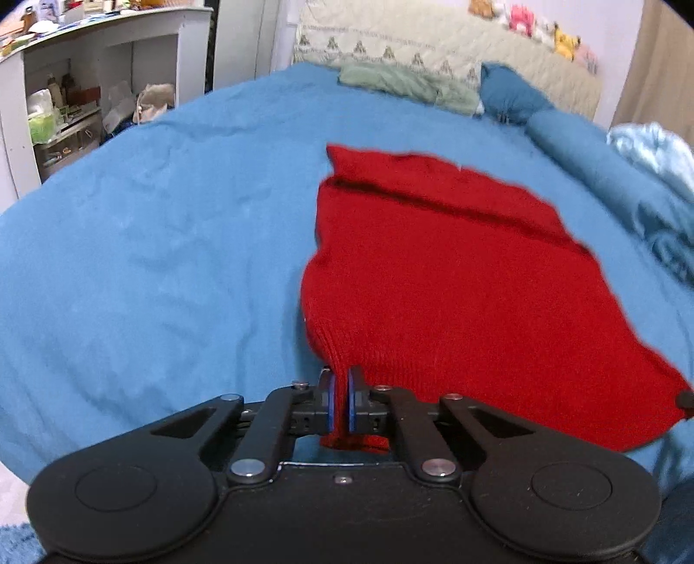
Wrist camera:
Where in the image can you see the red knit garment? [456, 282]
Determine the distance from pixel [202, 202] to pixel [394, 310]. About 9.5 inches.
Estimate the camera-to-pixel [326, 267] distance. About 11.0 inches.
